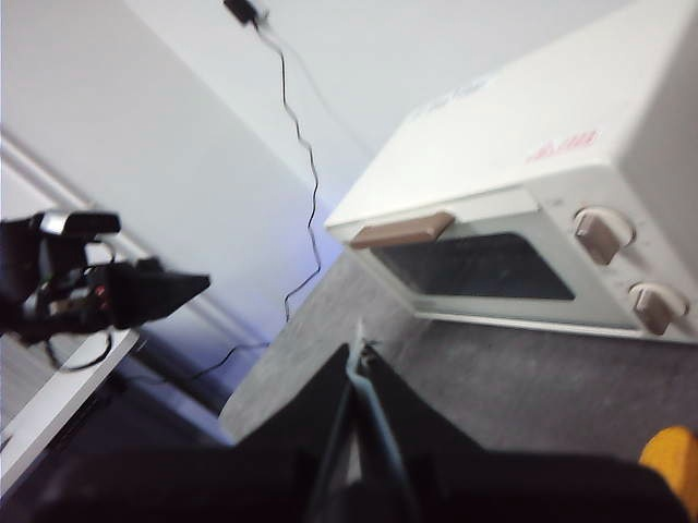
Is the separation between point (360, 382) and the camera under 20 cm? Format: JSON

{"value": true}

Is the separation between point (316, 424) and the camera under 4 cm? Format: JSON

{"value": false}

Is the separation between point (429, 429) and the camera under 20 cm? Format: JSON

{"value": true}

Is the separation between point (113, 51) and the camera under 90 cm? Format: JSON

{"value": false}

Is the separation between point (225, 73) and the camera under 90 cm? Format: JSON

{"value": false}

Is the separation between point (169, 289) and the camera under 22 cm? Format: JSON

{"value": false}

